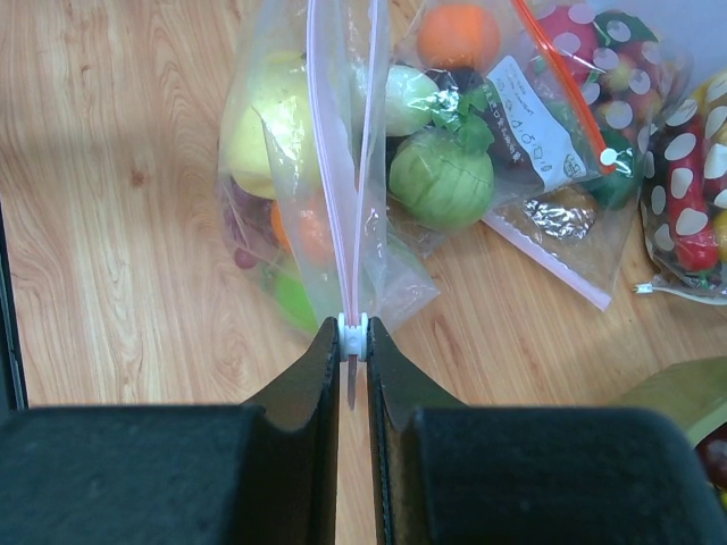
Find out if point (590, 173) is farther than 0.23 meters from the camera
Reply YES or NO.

YES

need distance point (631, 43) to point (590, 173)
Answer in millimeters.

142 millimeters

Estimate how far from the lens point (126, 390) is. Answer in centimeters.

36.8 centimeters

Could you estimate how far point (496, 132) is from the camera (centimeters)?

35.9 centimeters

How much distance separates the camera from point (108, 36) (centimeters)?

44.5 centimeters

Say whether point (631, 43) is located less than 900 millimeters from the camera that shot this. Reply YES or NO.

YES

